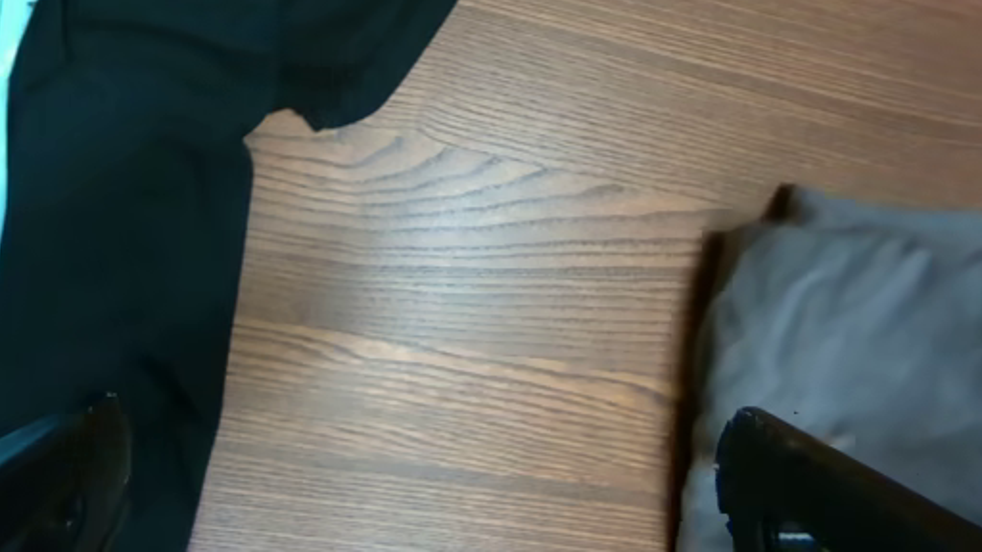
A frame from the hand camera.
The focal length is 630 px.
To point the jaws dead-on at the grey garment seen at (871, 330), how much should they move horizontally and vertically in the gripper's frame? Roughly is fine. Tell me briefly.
Move 11 in right and 7 in down.
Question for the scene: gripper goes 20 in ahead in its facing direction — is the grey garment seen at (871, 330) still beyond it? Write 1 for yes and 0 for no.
0
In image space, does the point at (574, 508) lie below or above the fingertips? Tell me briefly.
The point at (574, 508) appears below the fingertips in the 2D image.
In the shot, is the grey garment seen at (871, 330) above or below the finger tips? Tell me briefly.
The grey garment seen at (871, 330) appears above the finger tips in the shot.
